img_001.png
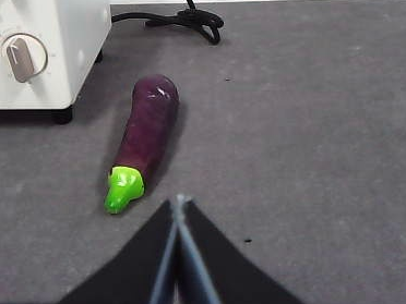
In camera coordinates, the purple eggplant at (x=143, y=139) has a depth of 38.0 cm.
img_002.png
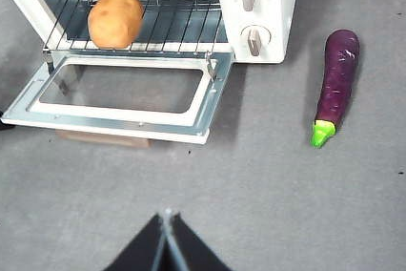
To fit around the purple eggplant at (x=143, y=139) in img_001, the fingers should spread 3.4 cm.
